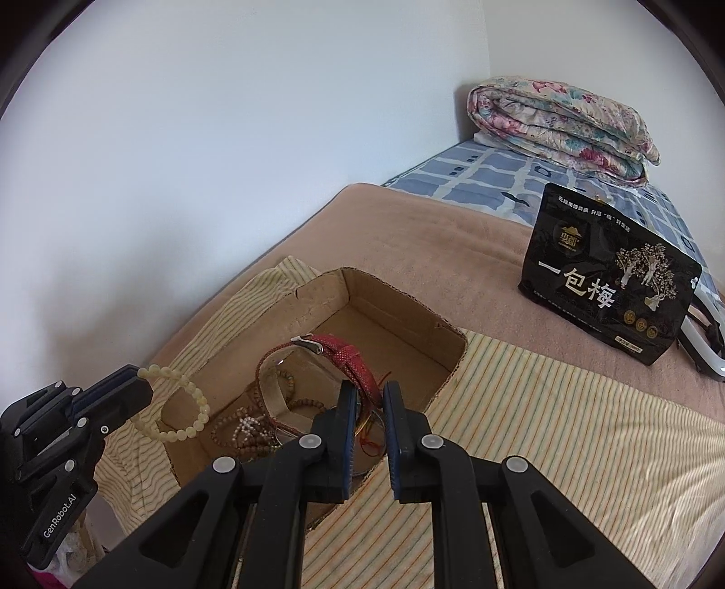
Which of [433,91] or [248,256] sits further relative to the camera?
[433,91]

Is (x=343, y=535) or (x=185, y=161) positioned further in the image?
(x=185, y=161)

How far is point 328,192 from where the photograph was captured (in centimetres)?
53.0

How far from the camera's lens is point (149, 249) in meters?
0.298

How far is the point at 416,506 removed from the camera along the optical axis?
0.189 meters

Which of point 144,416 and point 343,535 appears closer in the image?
point 343,535

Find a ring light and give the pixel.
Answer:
(707, 345)

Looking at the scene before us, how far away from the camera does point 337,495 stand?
0.064 m

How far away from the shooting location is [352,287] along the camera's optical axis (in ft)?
1.027

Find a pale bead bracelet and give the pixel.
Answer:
(190, 408)

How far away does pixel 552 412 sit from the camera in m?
0.218

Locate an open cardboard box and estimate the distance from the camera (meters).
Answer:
(390, 290), 0.268 meters

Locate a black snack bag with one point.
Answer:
(607, 281)

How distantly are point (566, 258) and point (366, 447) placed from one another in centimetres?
29.8

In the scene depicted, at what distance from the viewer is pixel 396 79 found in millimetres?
508

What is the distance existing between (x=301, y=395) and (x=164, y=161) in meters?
0.351

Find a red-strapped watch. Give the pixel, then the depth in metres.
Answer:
[340, 358], 0.118 metres

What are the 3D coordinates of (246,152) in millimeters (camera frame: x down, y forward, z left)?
(-253, 352, 183)

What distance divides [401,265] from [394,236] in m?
0.076

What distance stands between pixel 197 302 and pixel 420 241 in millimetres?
375

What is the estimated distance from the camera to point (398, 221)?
46.5 cm

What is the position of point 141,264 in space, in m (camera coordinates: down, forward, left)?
(-0.070, 0.296, 0.313)
